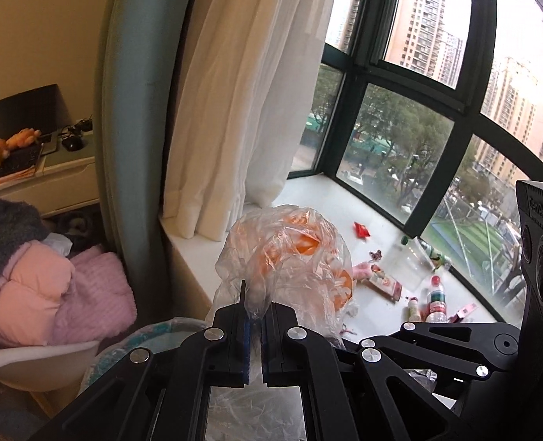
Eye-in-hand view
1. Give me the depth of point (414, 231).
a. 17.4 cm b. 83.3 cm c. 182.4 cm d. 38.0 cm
b
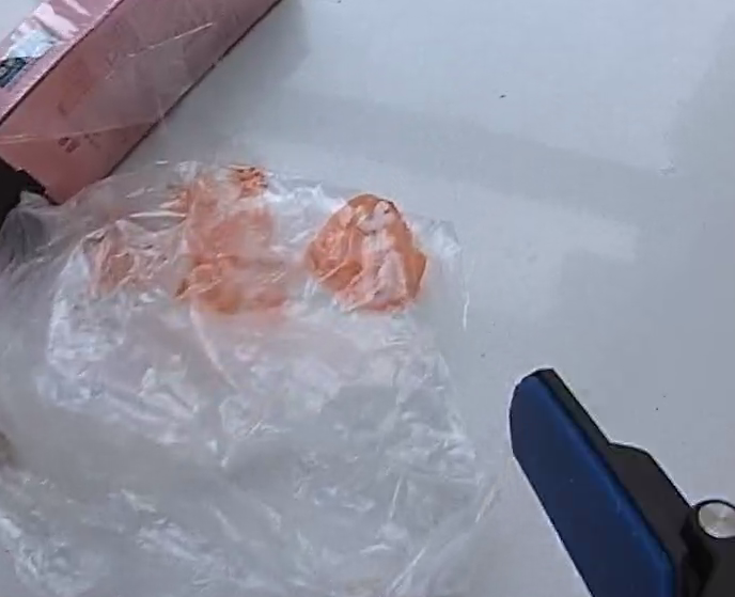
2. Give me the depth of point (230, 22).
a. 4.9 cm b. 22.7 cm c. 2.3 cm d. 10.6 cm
b
